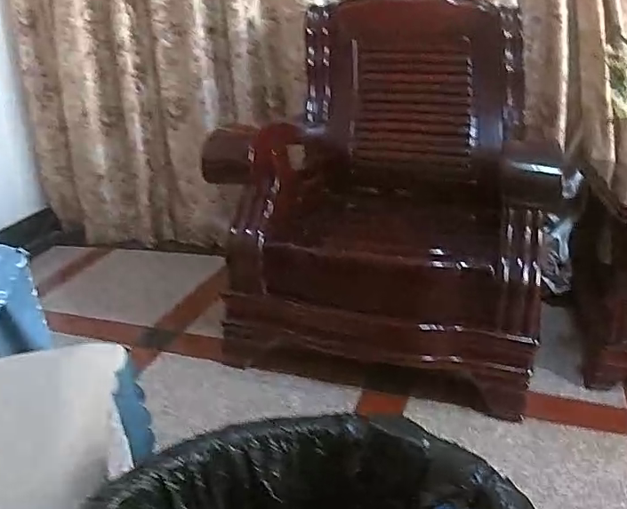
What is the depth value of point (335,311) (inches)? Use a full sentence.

The distance from the camera to point (335,311) is 50.0 inches.

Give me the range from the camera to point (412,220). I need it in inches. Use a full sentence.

Point (412,220) appears at a camera distance of 57.3 inches.

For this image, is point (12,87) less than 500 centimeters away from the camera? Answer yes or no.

Yes

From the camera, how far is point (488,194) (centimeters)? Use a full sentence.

From the viewpoint of this photo, point (488,194) is 159.0 centimeters away.

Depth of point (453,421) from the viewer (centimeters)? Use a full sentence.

Point (453,421) is at a depth of 119.3 centimeters.

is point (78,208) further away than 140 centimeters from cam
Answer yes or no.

Yes

